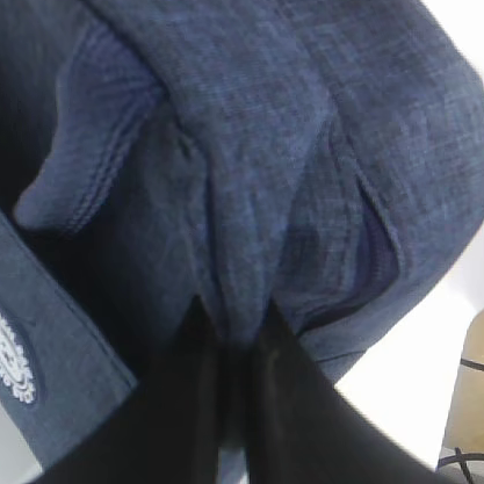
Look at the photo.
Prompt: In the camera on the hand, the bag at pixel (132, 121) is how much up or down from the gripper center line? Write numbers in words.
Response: five centimetres up

